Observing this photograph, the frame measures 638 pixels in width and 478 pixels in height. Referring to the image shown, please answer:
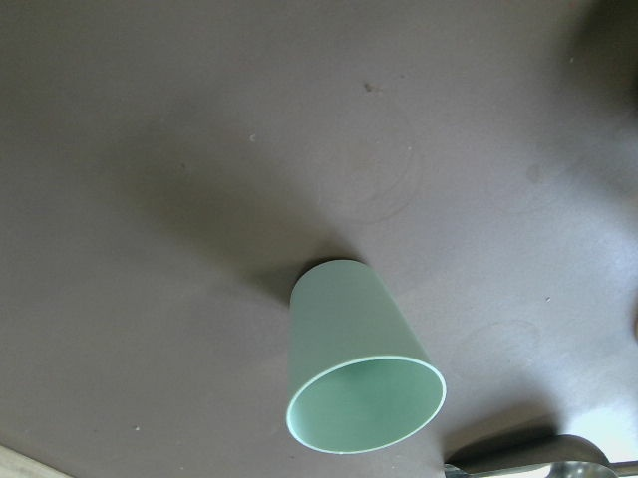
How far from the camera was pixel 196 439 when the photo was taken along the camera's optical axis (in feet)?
1.145

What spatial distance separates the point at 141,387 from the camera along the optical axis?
0.305 meters

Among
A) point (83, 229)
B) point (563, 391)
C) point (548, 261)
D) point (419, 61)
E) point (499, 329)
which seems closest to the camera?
point (419, 61)

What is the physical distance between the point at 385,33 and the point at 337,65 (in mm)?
24

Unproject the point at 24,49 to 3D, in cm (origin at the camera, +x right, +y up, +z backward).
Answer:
(-11.7, 7.5, -18.1)

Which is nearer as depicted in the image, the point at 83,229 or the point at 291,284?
the point at 83,229

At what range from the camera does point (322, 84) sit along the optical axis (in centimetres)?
20.9

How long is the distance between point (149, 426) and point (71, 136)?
0.725ft

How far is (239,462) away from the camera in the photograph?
0.377 metres

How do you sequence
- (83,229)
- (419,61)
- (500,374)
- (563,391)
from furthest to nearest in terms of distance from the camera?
(563,391) → (500,374) → (83,229) → (419,61)

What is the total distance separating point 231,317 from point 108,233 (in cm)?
8.8

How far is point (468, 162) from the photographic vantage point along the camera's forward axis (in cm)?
24.6

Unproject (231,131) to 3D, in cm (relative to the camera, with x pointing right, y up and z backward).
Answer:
(-4.1, 4.9, -21.5)

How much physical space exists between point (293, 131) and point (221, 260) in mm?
84

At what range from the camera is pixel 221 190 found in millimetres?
232

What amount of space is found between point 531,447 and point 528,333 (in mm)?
148

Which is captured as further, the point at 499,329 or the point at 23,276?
the point at 499,329

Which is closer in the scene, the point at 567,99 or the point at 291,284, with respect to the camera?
the point at 567,99

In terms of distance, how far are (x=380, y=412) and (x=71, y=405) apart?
0.205m

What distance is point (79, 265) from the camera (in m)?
0.243

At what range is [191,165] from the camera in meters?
0.221

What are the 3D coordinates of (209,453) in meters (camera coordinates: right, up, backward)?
(-0.087, -0.170, -0.362)

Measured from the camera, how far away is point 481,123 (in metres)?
0.234
